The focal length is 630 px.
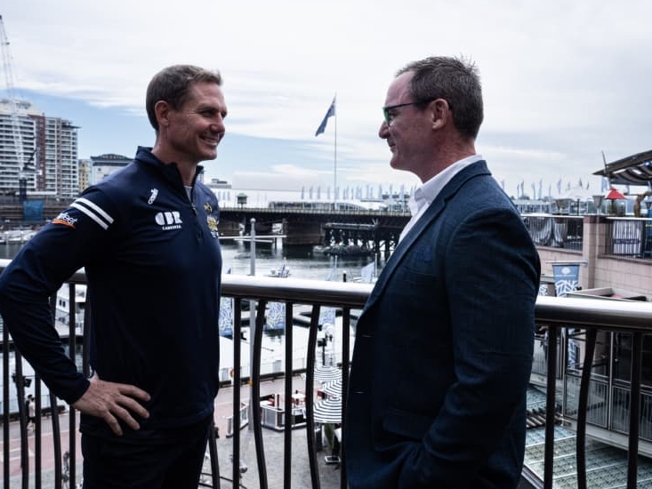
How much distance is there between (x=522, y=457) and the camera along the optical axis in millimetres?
1521

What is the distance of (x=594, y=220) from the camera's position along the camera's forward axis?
17.4 meters

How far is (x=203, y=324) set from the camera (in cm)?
208

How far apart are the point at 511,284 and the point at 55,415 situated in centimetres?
240

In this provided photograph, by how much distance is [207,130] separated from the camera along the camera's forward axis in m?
2.17

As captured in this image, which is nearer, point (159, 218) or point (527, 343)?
point (527, 343)

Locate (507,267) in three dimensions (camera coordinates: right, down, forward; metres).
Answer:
(0.40, 0.05, 1.39)

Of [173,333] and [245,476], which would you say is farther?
[245,476]

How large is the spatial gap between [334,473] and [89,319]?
11871 millimetres

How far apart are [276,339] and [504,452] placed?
40000 mm

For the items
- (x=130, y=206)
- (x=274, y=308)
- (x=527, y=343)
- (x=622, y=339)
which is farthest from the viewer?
(x=274, y=308)

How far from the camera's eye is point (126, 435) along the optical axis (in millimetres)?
1978

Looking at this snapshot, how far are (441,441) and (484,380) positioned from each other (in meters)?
0.16

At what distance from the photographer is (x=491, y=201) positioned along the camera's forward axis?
144 cm

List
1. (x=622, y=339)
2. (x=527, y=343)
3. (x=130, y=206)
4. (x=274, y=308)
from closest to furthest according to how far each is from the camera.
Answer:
(x=527, y=343) < (x=130, y=206) < (x=622, y=339) < (x=274, y=308)

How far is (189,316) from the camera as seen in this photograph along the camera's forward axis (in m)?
2.02

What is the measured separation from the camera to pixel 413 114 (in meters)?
1.64

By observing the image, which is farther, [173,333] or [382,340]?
[173,333]

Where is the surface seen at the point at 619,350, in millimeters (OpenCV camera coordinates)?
(7013, 2539, 14895)

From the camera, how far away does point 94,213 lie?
1888 millimetres

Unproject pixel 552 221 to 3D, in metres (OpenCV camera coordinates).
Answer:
(7.53, -0.75, 20.73)

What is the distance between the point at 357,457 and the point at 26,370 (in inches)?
1189

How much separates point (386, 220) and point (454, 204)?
7684 cm
